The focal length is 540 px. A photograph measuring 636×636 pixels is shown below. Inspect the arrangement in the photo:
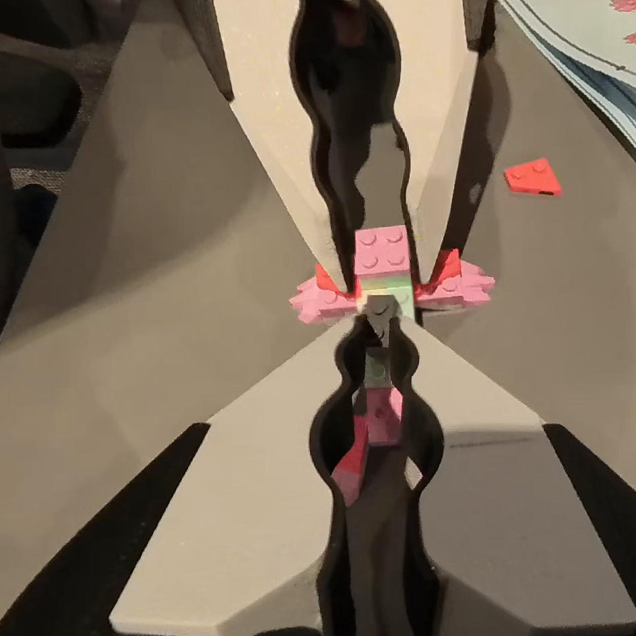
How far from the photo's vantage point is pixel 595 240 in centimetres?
18.4

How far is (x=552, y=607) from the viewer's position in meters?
0.060

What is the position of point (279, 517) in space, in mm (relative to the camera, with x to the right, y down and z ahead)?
(-5, 29, 77)

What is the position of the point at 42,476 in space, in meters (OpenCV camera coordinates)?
(-0.091, 0.055, 0.191)

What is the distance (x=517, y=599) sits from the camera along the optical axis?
0.201 ft

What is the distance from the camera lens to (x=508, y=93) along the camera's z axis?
22.2 cm

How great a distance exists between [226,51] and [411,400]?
4.69 inches

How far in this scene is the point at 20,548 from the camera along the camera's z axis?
181 mm

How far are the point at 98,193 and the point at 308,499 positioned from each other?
0.667ft

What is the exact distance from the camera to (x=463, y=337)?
17.9 centimetres

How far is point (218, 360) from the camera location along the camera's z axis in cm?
19.6

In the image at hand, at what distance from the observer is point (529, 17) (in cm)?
23.4
